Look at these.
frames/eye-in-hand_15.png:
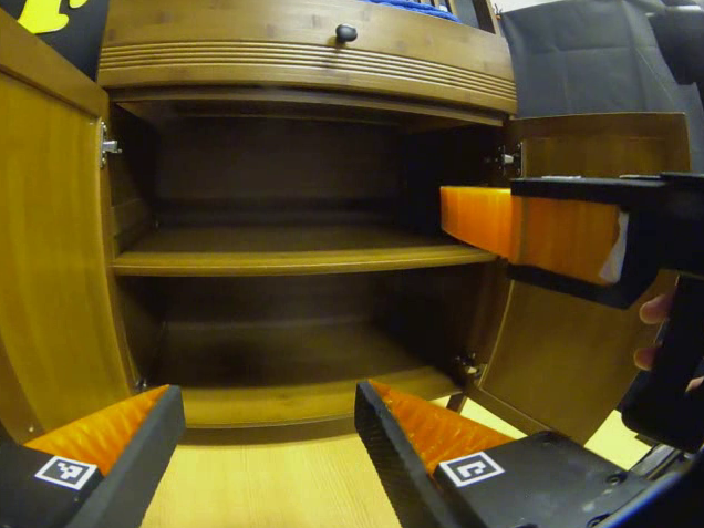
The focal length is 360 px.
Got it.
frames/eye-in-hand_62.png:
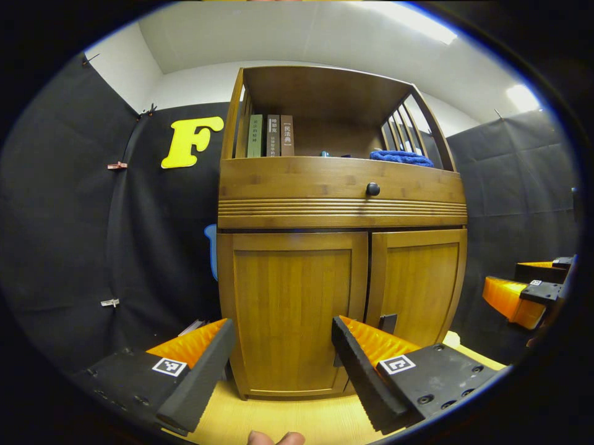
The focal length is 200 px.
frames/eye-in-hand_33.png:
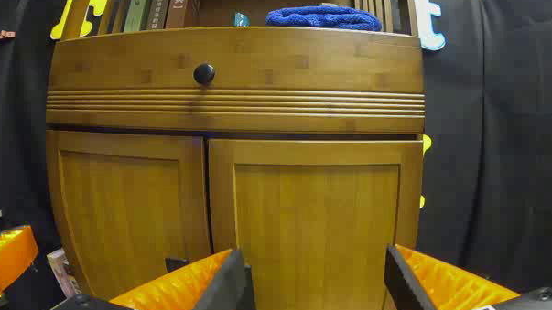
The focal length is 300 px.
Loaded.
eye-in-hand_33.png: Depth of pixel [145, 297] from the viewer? around 9.6 cm
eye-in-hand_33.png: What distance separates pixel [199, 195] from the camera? around 35.5 cm
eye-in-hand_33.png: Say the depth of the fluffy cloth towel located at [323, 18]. around 42.8 cm
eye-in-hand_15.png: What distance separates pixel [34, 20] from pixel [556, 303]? around 132.3 cm
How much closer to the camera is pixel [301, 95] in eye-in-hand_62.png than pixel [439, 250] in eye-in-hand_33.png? 41.1 cm
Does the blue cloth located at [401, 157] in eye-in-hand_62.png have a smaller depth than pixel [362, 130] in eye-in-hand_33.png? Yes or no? no
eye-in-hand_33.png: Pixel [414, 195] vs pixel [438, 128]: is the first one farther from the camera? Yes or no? no
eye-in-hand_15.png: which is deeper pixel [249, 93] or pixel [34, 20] pixel [34, 20]
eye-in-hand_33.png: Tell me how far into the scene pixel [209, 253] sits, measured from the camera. around 36.5 cm
